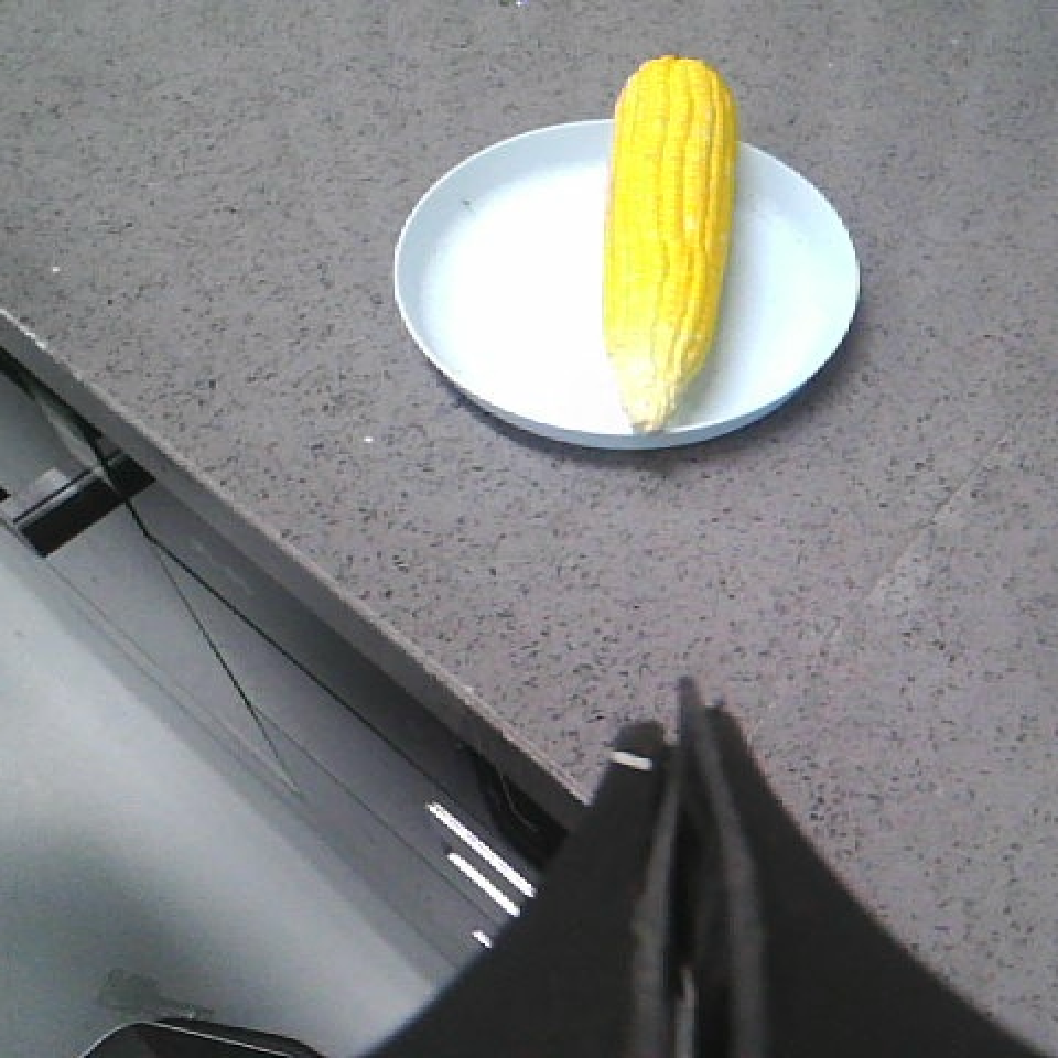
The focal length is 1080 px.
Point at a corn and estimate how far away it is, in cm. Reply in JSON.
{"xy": [677, 122], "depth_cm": 42.2}
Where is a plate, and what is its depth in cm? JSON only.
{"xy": [501, 241], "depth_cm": 45.4}
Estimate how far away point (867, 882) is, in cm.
30.9
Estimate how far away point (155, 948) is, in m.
1.035
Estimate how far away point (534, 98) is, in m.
0.523
